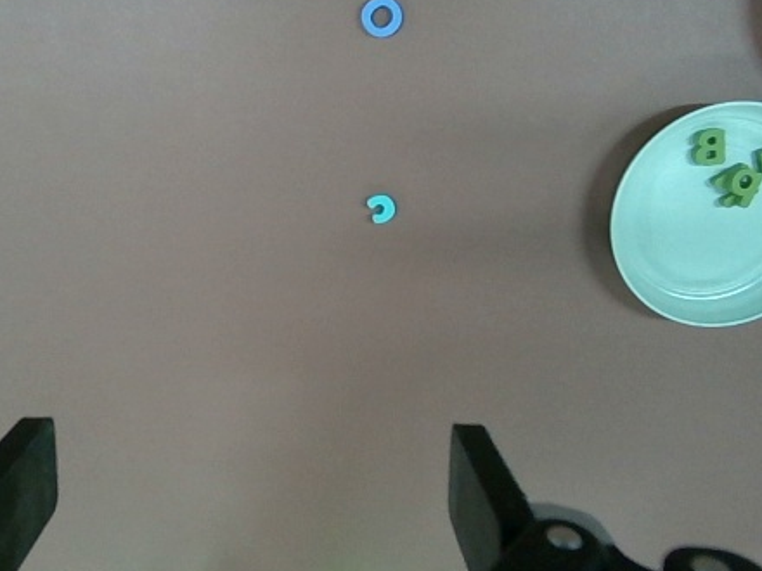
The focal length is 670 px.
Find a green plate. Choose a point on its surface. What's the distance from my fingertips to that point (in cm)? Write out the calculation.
Where the fingertips would meet: at (254, 456), depth ~ 16.4 cm
Green plate: at (707, 274), depth ~ 59.7 cm
Ahead = object depth - fingertip depth = 59.7 - 16.4 = 43.3 cm
Right of the fingertips ~ 37.9 cm
Down from the fingertips ~ 0.2 cm
Total distance = sqrt(ahead**2 + right**2 + down**2) = sqrt(43.3**2 + 37.9**2 + 0.2**2) = 57.5 cm
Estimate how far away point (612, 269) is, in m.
0.602
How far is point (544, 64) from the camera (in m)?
0.565
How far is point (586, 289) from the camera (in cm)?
60.6
